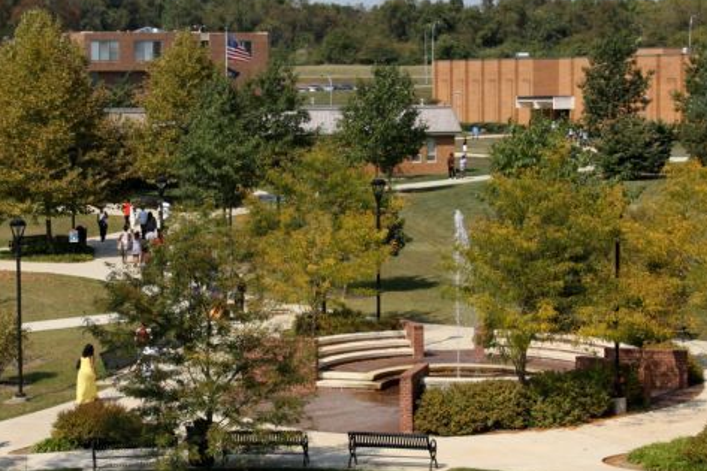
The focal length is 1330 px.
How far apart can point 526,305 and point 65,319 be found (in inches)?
623

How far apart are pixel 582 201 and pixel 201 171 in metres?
24.3

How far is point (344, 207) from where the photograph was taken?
3767 centimetres

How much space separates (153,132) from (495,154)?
22.2 meters

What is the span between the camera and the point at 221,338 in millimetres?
21827

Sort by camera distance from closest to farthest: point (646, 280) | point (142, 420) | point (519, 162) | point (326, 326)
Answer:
point (142, 420) < point (646, 280) < point (326, 326) < point (519, 162)

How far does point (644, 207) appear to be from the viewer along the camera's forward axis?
3465cm

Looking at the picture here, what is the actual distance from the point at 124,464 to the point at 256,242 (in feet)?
15.3

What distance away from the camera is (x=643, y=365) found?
2922 centimetres

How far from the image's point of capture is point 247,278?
73.4 ft

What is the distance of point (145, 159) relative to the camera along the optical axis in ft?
196

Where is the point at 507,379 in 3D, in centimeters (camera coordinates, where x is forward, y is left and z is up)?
(2887, -332, -309)

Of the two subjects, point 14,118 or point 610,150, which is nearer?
point 14,118

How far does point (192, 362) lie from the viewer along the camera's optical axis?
21.6 metres

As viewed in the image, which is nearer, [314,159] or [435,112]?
[314,159]

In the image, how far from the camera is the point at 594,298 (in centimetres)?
2746

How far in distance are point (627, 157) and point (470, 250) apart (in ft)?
116

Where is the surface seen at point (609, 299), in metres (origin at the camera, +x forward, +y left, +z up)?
(27.25, -5.19, -1.30)

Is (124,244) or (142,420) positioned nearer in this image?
(142,420)

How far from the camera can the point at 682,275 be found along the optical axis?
2678 cm

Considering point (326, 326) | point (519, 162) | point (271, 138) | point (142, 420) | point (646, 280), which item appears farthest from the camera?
point (271, 138)

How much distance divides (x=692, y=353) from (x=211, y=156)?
22991 mm

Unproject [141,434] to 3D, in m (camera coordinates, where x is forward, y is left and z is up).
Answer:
(22.43, 3.59, -3.37)
